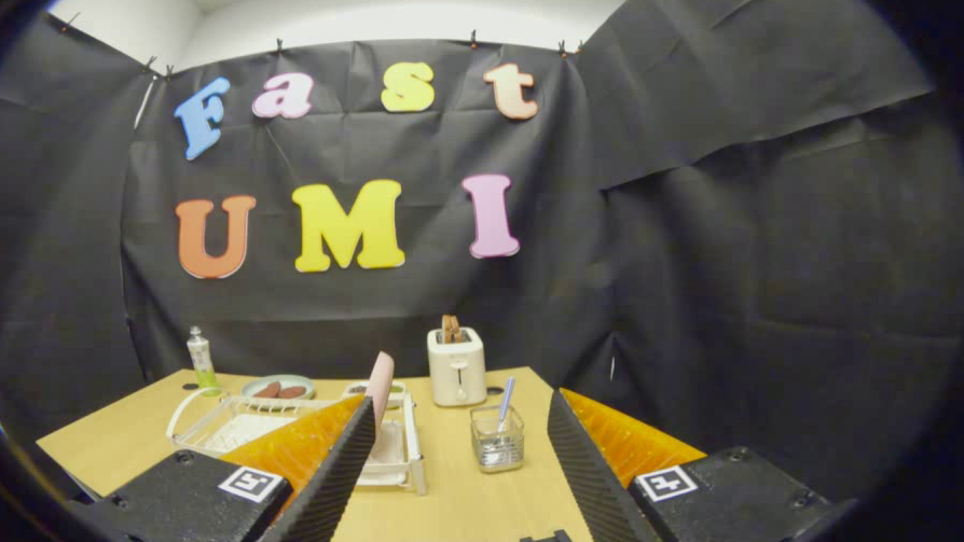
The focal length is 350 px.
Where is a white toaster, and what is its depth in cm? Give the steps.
Location: (456, 366)
Opposite edges: (429, 368), (483, 365)
Size in the image = √((483 - 429)² + (368 - 365)²) = 54 px
Physical size ≈ 12.1 cm
Distance = focal length · physical size / size in the image = 350 · 12.1 / 54 = 78.4 cm
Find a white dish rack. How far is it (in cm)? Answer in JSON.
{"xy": [230, 419], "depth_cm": 53.5}
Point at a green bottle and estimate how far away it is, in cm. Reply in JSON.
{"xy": [202, 361], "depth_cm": 67.8}
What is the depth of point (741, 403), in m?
0.551
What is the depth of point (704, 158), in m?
0.687
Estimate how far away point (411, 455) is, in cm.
40.7
